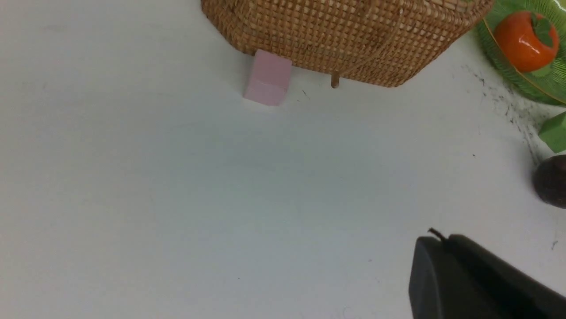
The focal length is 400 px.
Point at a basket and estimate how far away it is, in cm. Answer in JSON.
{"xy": [368, 41], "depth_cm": 37.2}
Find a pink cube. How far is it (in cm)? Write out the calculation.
Location: (268, 84)
Opposite edges: (262, 104), (276, 55)
Apparent span = sqrt((276 - 262)^2 + (104 - 55)^2) = 51 px
True span: about 4.8 cm
Distance = focal length * true span / apparent span = 400 * 4.8 / 51 = 37.6 cm
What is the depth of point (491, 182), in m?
0.483
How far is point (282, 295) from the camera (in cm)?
34.1
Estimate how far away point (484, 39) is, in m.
0.534
